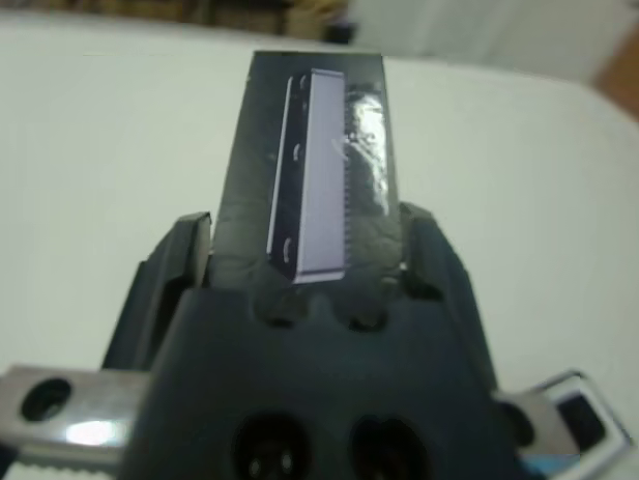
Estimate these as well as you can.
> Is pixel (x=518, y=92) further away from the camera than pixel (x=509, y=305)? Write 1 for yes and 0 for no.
1
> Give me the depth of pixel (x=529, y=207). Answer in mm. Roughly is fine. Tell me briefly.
346 millimetres from the camera.
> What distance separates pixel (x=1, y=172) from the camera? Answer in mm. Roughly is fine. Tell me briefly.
211 millimetres or so.
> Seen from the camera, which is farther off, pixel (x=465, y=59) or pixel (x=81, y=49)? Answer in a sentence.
I'd go with pixel (x=465, y=59).
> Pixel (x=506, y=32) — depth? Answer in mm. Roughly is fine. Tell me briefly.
Approximately 2487 millimetres.
